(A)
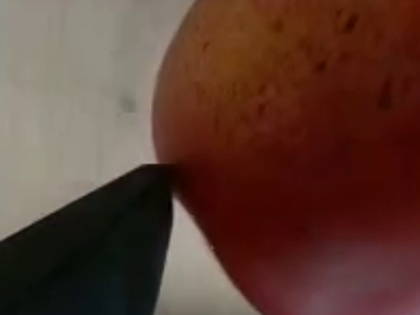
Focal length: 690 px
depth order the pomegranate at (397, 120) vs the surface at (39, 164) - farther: the surface at (39, 164)
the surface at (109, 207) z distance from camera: 9.3 centimeters
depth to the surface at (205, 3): 11.1 centimeters
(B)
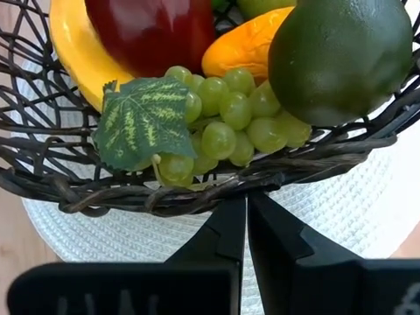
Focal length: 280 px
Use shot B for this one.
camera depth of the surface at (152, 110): 13.5 centimeters
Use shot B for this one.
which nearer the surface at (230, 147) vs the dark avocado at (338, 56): the dark avocado at (338, 56)
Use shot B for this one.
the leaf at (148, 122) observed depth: 13.4 centimeters
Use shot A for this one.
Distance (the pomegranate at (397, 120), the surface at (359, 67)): 0.9 centimeters
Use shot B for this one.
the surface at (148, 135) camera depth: 13.3 centimeters
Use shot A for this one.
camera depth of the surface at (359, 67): 8.9 centimeters
